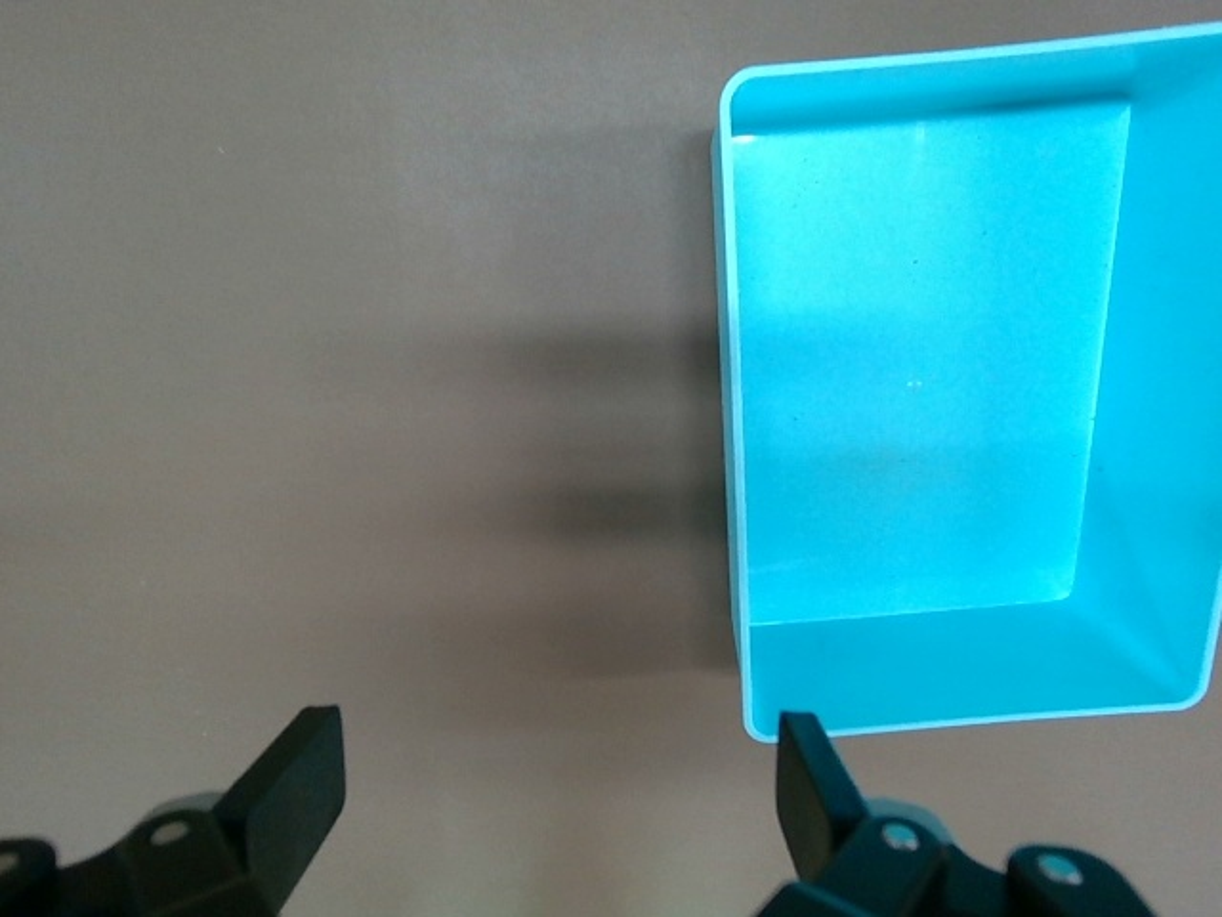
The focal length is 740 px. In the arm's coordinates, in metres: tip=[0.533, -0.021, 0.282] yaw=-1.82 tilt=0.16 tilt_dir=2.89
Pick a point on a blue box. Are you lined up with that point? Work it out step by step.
Blue box: pixel (969, 239)
Where the gripper would land: (592, 430)
Offset right in the image ≈ 0.209 m
Offset up in the image ≈ 0.106 m
Image right, in the arm's axes = (cos(yaw), sin(yaw)) = (cos(-1.82), sin(-1.82)) = (-0.247, -0.969)
Image up, in the arm's axes = (-sin(yaw), cos(yaw)) = (0.969, -0.247)
Move = offset right * image right + offset up * image up = 0.209 * (-0.247, -0.969) + 0.106 * (0.969, -0.247) = (0.051, -0.229) m
Target = tip + move = (0.533, -0.021) + (0.051, -0.229) = (0.584, -0.250) m
Distance to move = sqrt(0.051^2 + (-0.229)^2) = 0.235 m
Lined up (within 0.02 m)? 0.235 >= 0.02, so no
